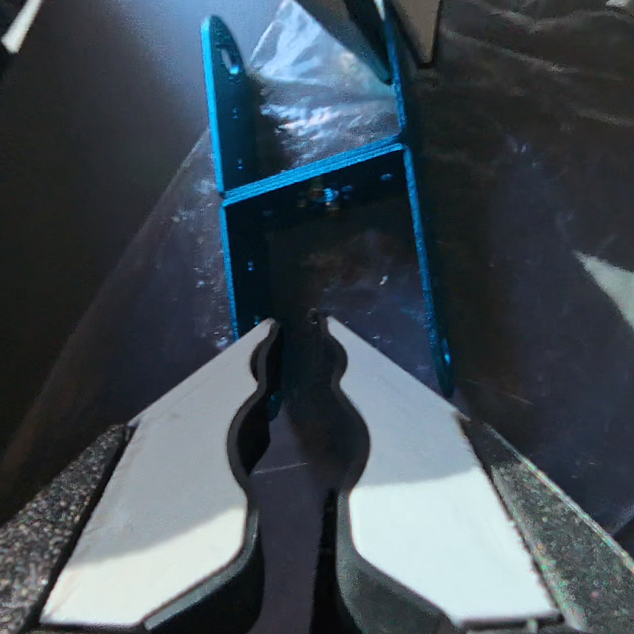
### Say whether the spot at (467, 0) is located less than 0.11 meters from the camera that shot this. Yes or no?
no

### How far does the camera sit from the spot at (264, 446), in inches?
roughly 4.2 inches

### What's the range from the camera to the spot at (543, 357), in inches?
roughly 5.5 inches

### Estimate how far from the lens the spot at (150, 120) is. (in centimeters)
roughly 20.4 centimeters

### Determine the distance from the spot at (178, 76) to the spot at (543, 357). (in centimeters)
roughly 16.2 centimeters

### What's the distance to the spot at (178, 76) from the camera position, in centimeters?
roughly 20.2 centimeters

